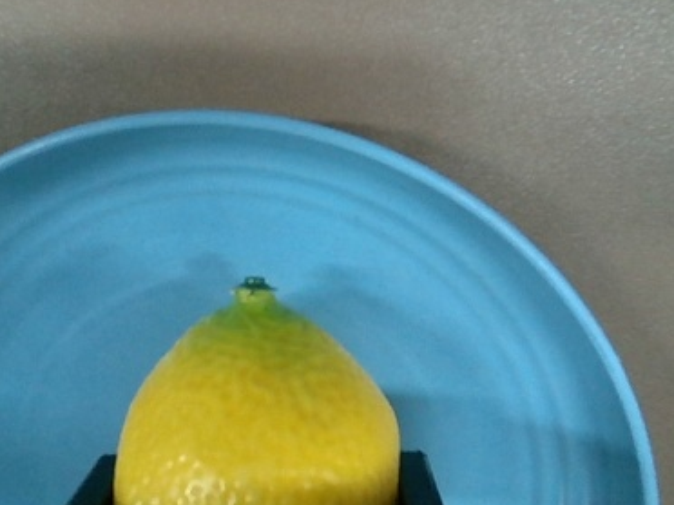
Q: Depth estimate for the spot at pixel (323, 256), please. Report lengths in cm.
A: 16.4
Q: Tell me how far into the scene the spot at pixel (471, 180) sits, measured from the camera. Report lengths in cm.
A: 16.6
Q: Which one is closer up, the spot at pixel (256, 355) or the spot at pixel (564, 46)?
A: spot at pixel (256, 355)
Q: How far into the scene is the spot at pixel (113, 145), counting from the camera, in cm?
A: 14.3
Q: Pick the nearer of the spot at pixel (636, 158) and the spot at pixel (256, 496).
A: spot at pixel (256, 496)
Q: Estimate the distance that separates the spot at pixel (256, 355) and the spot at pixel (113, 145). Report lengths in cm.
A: 5.4
